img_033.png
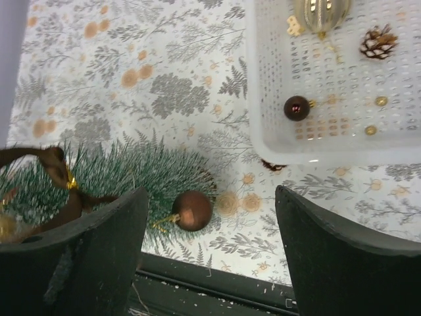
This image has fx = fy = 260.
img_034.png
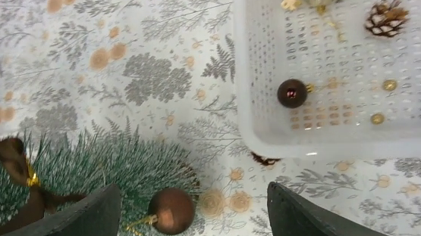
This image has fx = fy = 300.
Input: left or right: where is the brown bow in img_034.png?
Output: left
